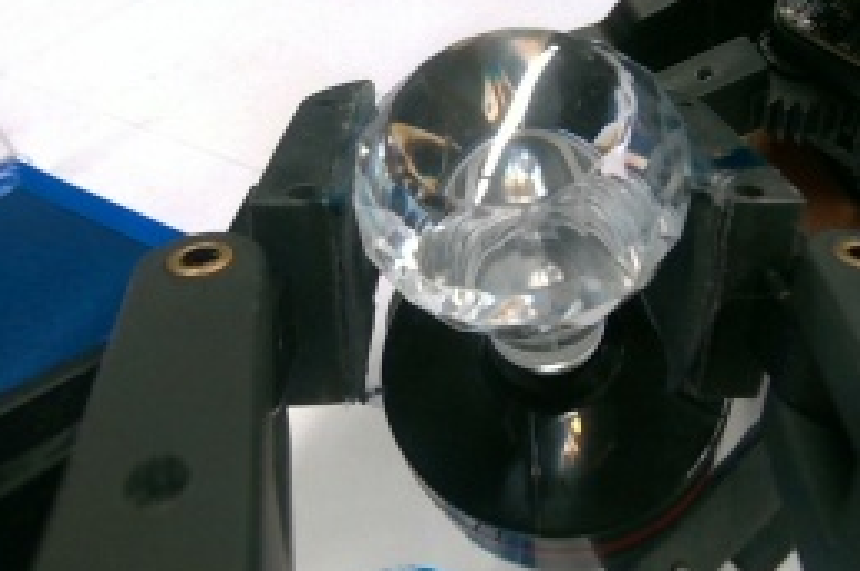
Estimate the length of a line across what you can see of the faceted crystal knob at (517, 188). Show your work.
Real span ~ 3.9 cm
Opposite edges: (442, 320), (602, 44)
Span in pixels = sqrt((602 - 442)**2 + (320 - 44)**2) = 319 px
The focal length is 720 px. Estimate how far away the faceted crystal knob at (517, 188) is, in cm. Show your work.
Depth = focal length * real span / span in pixels = 720 * 3.9 / 319 = 8.8 cm
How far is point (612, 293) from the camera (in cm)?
8.3
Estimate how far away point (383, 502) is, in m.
0.180
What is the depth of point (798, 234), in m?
0.080
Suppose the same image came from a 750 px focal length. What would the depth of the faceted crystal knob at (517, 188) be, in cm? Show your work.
Depth = focal length * real span / span in pixels = 750 * 3.9 / 319 = 9.2 cm
